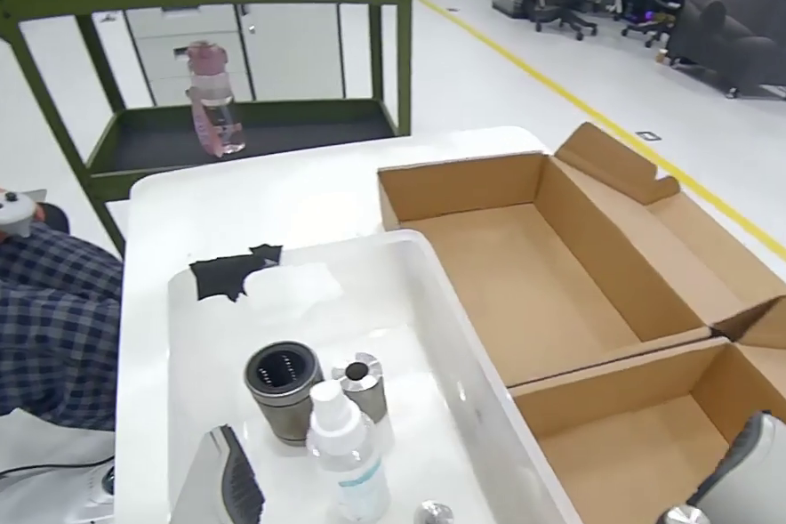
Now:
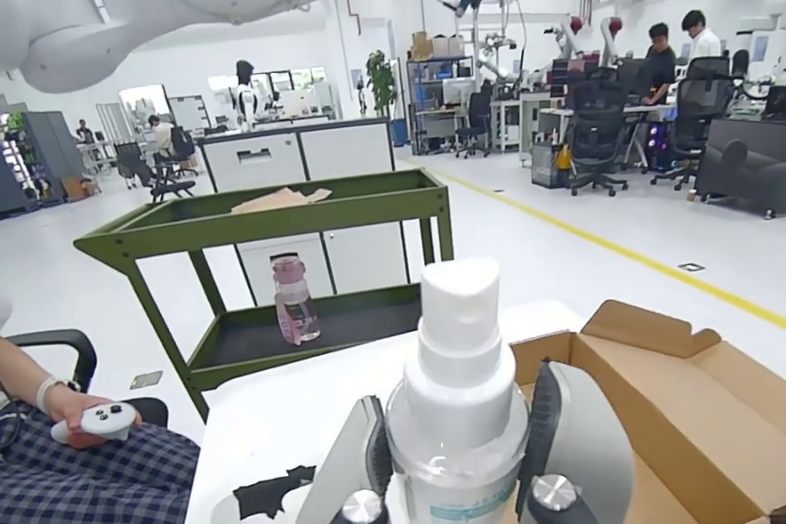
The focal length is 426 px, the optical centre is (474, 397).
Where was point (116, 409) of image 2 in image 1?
[11, 197]
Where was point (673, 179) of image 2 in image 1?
[645, 33]
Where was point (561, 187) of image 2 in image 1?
[525, 18]
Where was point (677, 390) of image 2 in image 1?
[639, 226]
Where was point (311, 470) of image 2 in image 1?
[277, 249]
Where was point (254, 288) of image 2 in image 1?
[155, 89]
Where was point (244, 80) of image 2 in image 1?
out of view
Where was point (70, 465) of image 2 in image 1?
out of view
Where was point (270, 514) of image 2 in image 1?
[231, 297]
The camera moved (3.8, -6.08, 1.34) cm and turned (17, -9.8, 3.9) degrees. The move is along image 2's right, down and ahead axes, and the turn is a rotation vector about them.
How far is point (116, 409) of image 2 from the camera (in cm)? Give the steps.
In image 1: (11, 197)
Lens distortion: too large to triangulate
Depth: about 61.3 cm
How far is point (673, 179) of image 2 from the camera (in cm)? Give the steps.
In image 1: (645, 33)
Lens distortion: too large to triangulate
Depth: about 416.6 cm
